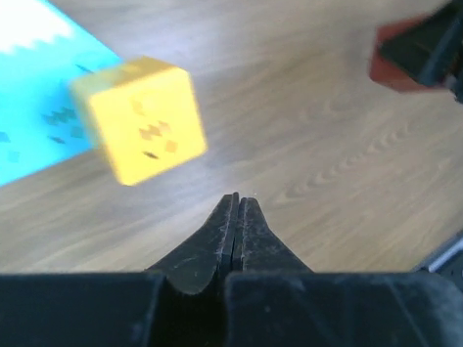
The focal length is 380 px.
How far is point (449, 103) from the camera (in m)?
0.536
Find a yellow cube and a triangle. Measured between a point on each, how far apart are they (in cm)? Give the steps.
Yellow cube: at (138, 108), depth ≈ 21.9 cm
Triangle: at (12, 123), depth ≈ 23.7 cm
Difference in the image plane ≈ 8.5 cm
Depth difference = 23.7 - 21.9 = 1.8 cm
Distance = √(difference in the image plane² + depth difference²) = √(8.5² + 1.8²) = 8.7 cm
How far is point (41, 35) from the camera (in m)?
0.234
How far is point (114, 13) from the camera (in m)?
0.296
